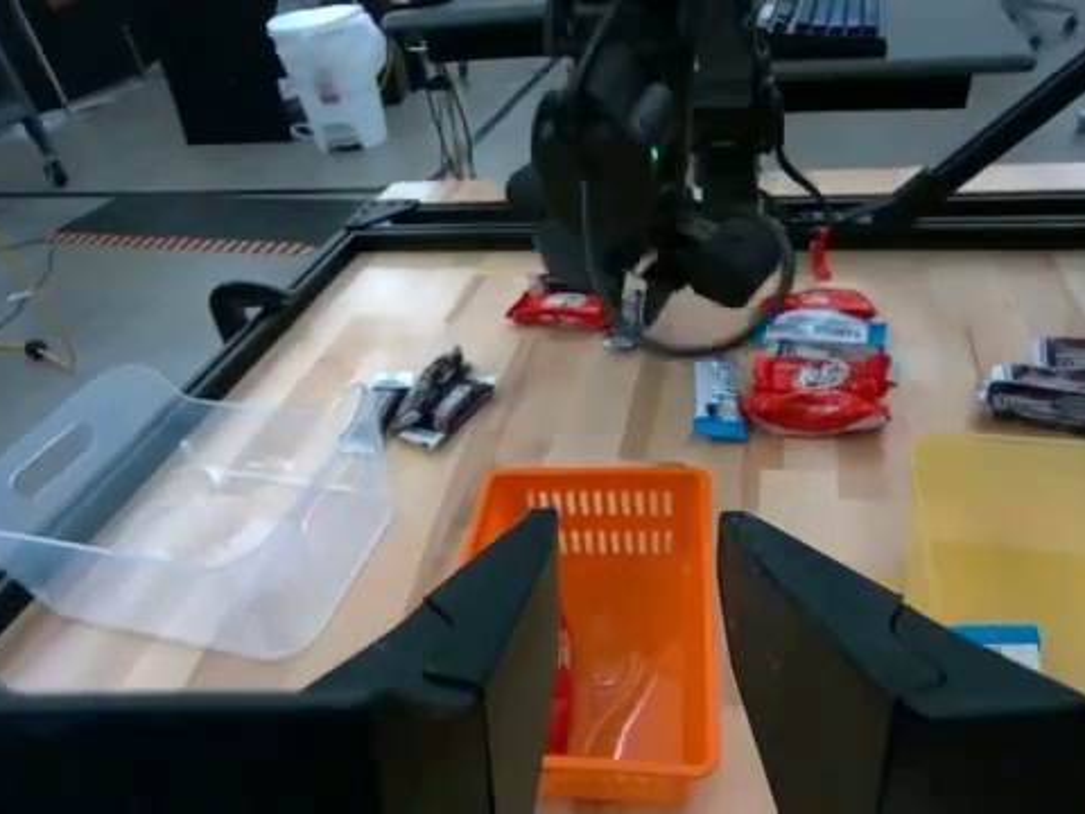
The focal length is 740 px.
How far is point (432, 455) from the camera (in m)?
0.483
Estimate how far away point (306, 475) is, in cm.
47.9
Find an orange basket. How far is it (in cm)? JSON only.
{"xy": [636, 527], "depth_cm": 38.0}
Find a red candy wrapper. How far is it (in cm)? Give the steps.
Location: (855, 376)
Edges: (753, 376), (889, 376)
Apparent span = 889 - 753 = 136 px
True span ~ 8.4 cm
Distance from the camera = focal length * true span / apparent span = 740 * 8.4 / 136 = 45.7 cm
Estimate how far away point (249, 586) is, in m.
0.329
